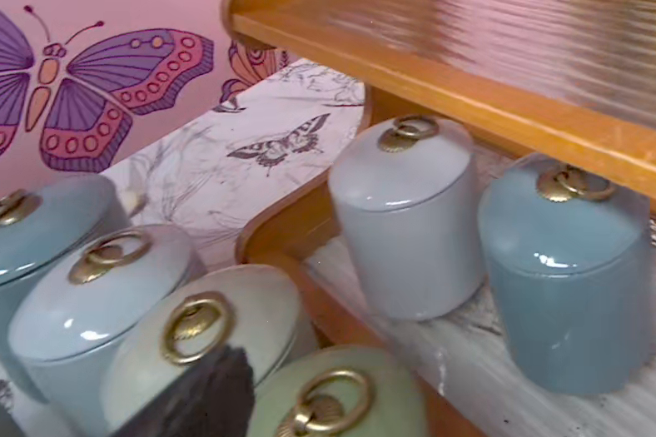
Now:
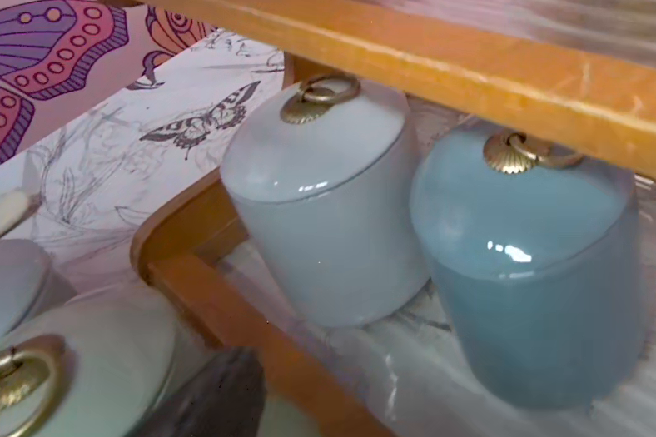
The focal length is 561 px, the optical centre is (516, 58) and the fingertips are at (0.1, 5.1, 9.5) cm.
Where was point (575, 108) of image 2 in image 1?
[613, 155]
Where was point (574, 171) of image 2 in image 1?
[604, 204]
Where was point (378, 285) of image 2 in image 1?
[440, 287]
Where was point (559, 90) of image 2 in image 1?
[601, 143]
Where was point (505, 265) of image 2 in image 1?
[548, 269]
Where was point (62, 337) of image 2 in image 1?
[222, 294]
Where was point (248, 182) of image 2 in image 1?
[348, 193]
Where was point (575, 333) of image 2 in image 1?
[597, 330]
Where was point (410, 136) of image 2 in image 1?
[473, 169]
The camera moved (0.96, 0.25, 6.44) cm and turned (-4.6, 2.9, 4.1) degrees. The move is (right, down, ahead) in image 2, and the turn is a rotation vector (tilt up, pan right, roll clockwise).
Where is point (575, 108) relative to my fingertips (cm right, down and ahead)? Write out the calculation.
Match in image 1: (613, 155)
Lens distortion: small, but non-square pixels can throw off triangulation
Depth: about 9.6 cm
Right of the camera = (x - centre x) * depth / focal length = (575 - 516) * 9.6 / 561 = 1.0 cm
Down from the camera = (y - centre y) * depth / focal length = (108 - 58) * 9.6 / 561 = 0.9 cm
Offset = (right, down, depth) - fingertips = (1.0, 0.9, 9.6) - (0.1, 5.1, 9.5) = (0.9, -4.2, 0.1) cm
Would the fingertips close on that exact spot? no
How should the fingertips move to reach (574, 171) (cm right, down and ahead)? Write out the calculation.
Match in image 1: (604, 204)
Lens distortion: small, but non-square pixels can throw off triangulation
Depth: about 17.1 cm
Right of the camera: about 1.8 cm
Down from the camera: about 3.2 cm
Offset = (right, down, depth) - fingertips = (1.8, 3.2, 17.1) - (0.1, 5.1, 9.5) = (1.7, -1.9, 7.6) cm
Would the fingertips close on that exact spot? no
